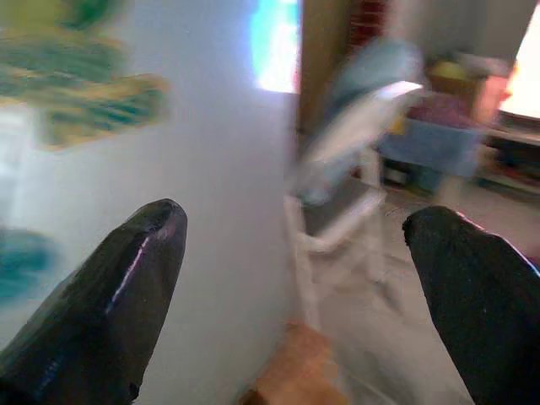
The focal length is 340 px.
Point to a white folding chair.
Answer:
[355,177]

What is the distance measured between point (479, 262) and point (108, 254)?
0.075 meters

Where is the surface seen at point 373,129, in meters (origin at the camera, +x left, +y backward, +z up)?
(-0.271, -0.897, 0.182)

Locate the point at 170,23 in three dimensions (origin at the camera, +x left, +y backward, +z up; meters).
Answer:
(0.092, -0.318, 0.164)

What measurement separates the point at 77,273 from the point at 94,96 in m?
0.260

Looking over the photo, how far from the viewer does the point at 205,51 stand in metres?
0.363

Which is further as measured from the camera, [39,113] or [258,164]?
[258,164]

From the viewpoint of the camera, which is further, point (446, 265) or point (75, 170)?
point (75, 170)

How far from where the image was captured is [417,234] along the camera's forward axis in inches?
3.77

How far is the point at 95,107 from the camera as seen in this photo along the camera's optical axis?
0.285 metres

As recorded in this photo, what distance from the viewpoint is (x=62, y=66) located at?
0.257m

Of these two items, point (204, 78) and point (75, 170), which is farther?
point (204, 78)

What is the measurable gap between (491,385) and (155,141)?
1.087 ft

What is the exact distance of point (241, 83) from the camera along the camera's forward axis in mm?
425

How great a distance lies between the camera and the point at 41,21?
0.786ft

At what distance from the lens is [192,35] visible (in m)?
0.343

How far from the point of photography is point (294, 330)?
0.836 metres
